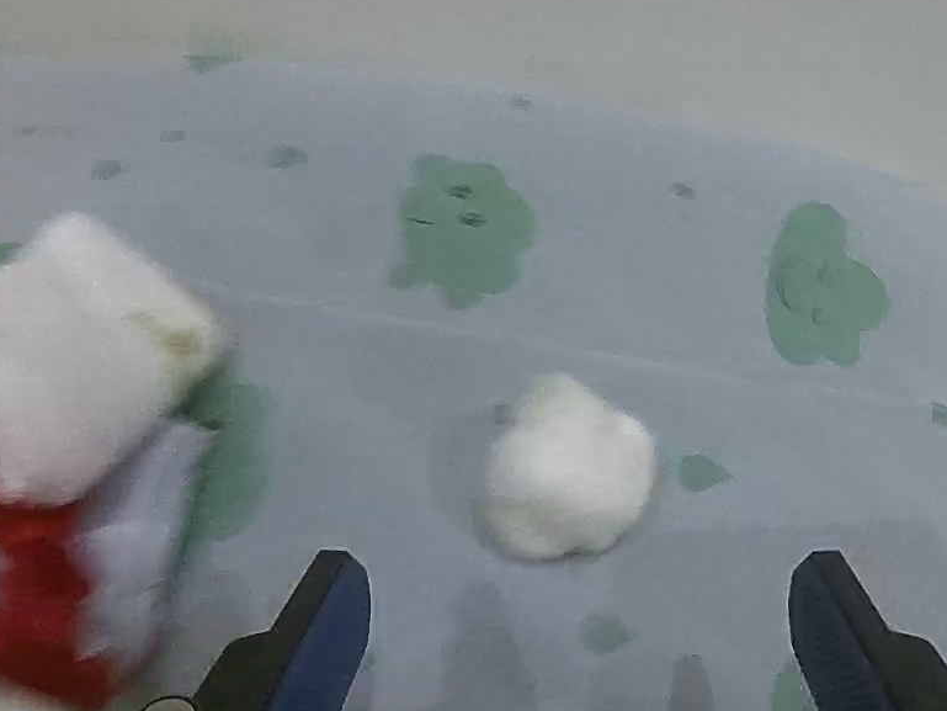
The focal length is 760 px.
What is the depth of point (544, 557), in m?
0.178
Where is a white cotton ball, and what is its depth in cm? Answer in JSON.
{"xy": [573, 465], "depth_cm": 17.5}
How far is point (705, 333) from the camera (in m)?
0.228
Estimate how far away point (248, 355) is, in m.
0.201
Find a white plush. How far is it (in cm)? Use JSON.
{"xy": [19, 344], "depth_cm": 12.7}
